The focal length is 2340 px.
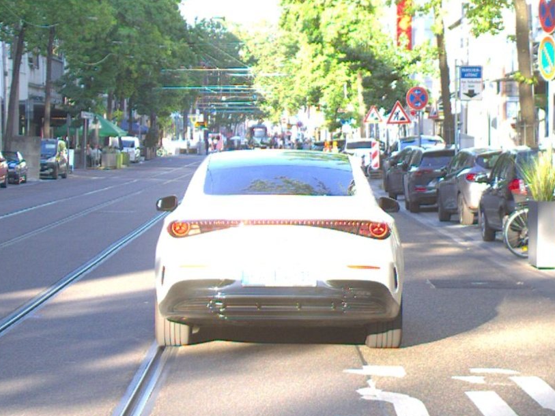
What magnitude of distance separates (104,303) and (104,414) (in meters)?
8.38

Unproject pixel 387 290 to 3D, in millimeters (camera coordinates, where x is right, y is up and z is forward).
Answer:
(755, -567, 16081)

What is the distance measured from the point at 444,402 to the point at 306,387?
1040 millimetres

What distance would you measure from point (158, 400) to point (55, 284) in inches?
419

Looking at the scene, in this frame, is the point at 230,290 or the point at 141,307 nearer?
the point at 230,290

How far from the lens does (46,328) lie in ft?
61.9

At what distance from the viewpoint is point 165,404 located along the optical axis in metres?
13.7

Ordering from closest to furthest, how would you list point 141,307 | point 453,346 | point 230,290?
1. point 230,290
2. point 453,346
3. point 141,307

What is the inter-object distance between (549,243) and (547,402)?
57.6 ft

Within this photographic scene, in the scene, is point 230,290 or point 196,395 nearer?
point 196,395

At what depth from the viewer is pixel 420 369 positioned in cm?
1561

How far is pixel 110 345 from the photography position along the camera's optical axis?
57.1 feet

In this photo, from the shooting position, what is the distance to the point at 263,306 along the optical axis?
1605 cm

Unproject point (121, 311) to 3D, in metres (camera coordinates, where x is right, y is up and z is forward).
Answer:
(-1.37, -0.90, 20.56)

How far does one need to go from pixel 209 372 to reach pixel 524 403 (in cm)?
245

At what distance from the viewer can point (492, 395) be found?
14.2 m

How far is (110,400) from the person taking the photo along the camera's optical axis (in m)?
13.9

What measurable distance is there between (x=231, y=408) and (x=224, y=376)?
1819mm

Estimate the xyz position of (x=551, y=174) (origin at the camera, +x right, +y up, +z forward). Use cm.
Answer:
(344, 42, 2940)

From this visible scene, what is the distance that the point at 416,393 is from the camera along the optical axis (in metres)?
14.1

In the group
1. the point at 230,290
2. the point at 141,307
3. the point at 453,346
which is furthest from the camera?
the point at 141,307

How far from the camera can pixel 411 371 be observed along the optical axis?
50.9ft
